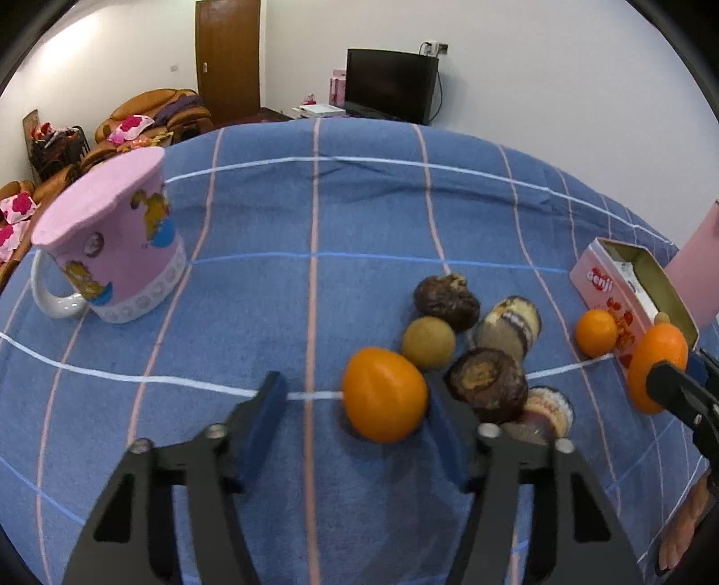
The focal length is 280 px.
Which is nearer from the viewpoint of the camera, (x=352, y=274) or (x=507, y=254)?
(x=352, y=274)

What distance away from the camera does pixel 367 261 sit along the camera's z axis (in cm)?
17.8

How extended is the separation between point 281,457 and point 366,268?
120 millimetres

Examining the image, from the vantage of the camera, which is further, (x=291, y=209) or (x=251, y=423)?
(x=291, y=209)

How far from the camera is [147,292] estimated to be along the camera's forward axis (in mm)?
134

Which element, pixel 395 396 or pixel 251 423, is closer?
pixel 251 423

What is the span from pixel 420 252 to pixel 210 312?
14.4cm

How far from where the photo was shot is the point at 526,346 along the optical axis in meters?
0.117

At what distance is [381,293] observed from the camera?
0.162 metres

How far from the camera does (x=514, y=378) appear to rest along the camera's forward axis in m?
0.104

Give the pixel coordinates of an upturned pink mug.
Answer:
(113, 243)

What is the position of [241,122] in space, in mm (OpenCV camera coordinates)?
(-1517, -2550, 2934)

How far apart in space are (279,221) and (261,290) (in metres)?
0.066

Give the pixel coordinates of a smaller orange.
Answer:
[597, 333]

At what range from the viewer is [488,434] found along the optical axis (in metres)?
0.070

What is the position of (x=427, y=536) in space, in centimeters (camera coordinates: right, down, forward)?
(3.2, 9.6, 8.3)

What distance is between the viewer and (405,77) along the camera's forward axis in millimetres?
1094

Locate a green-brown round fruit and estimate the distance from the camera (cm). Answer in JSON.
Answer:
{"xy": [428, 342], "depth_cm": 12.2}

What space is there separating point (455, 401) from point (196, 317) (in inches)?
5.49

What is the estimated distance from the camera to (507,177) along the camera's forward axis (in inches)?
8.26

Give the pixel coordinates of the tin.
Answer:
(598,288)
